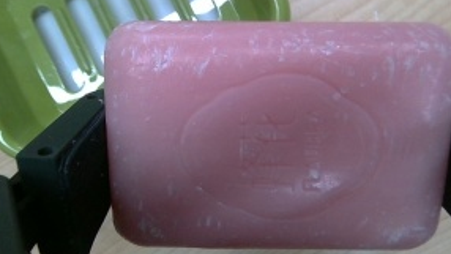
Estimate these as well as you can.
Please, the length of the pink soap bar seen at (278, 120) (centimeters)? Tell me briefly. About 7.0 centimeters, I think.
Does the pink soap bar seen at (278, 120) fit in 6 centimeters of space side to side? yes
From where this photo was taken, how far away is the pink soap bar seen at (278, 120) (centimeters)? Tell me briefly. Roughly 6.8 centimeters from the viewpoint.
